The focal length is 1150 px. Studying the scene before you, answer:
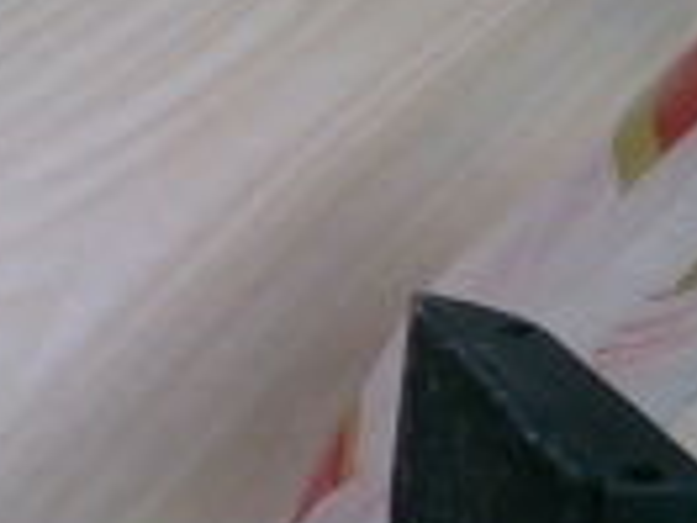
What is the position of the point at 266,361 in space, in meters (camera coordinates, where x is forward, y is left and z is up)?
(0.254, 0.018, -0.022)

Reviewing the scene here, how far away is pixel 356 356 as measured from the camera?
0.262 meters

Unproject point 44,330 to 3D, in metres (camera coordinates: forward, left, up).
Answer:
(0.241, 0.065, -0.014)

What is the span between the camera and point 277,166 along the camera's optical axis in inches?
11.28

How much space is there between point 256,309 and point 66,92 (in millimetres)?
74

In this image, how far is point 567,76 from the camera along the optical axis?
1.100 feet

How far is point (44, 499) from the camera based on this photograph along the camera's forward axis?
0.220 m

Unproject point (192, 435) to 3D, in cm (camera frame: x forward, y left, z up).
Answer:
(23.9, 3.3, -3.6)

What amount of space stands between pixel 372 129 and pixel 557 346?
0.202 meters

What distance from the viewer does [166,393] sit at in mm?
242

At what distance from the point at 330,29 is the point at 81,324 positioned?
4.61 inches

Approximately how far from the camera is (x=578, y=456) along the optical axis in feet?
0.281

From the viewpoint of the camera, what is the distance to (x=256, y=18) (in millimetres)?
313

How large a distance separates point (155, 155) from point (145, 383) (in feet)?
0.204

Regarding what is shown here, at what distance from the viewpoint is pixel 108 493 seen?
0.225 m

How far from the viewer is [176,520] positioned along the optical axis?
0.227 meters
